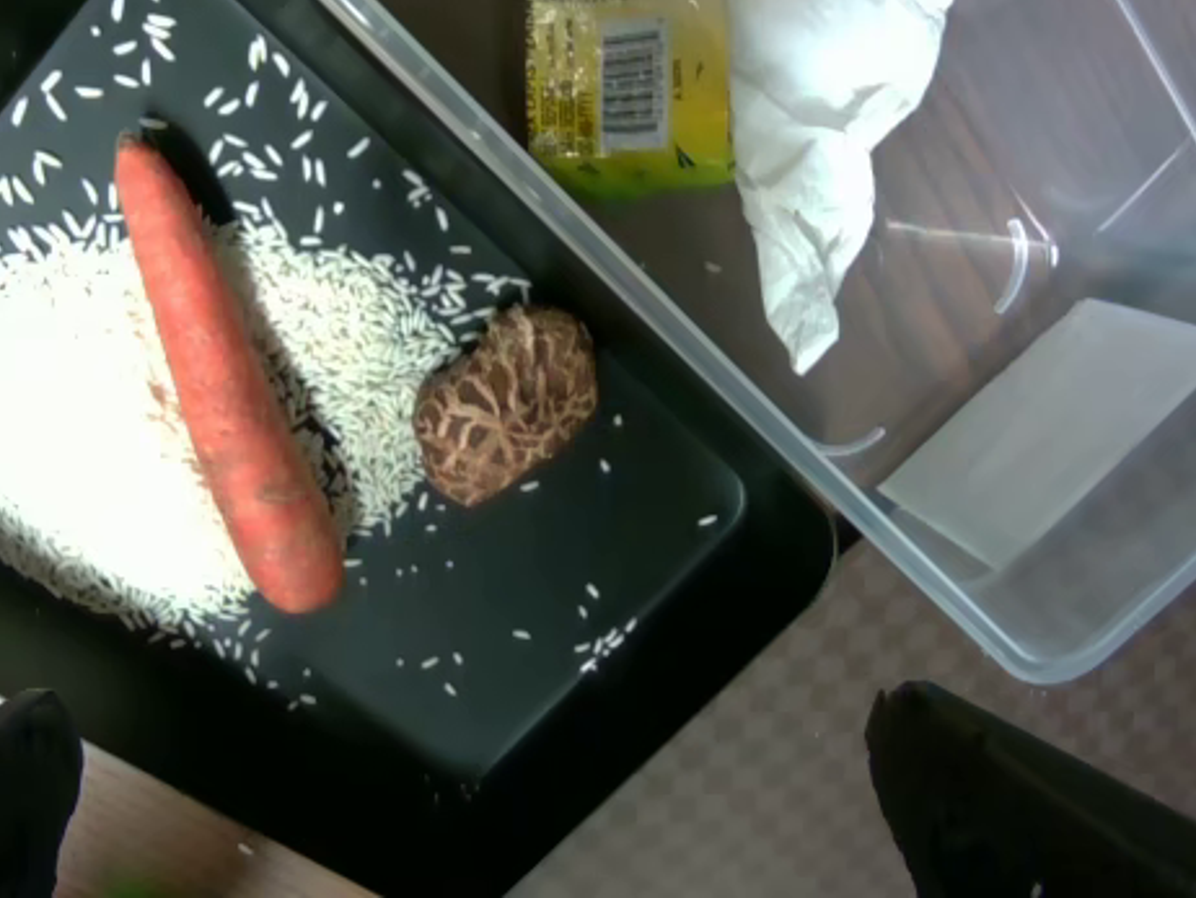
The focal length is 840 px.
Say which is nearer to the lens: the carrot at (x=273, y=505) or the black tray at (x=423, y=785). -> the carrot
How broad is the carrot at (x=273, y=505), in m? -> approx. 0.022 meters
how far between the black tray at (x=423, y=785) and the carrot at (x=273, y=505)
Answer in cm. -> approx. 14.0 centimeters
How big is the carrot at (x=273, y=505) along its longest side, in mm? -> approx. 132 millimeters
